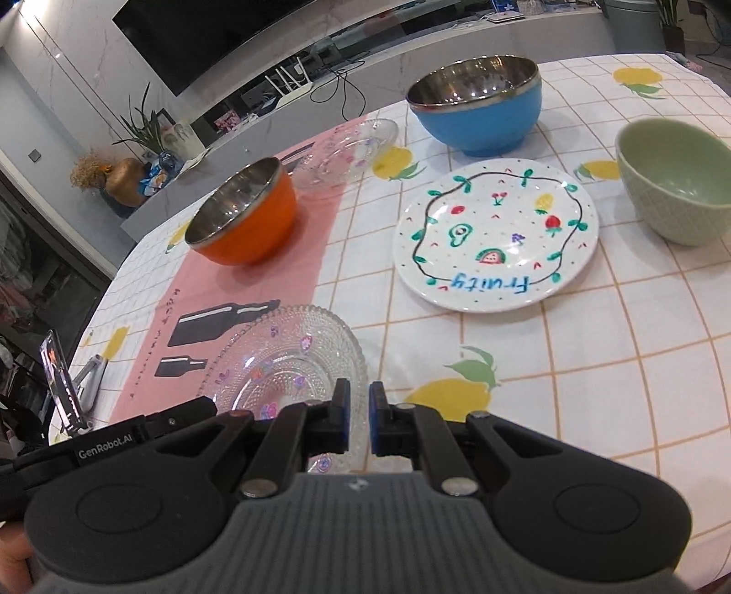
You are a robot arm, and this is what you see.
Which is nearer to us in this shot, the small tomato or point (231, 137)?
I don't see any small tomato in this image.

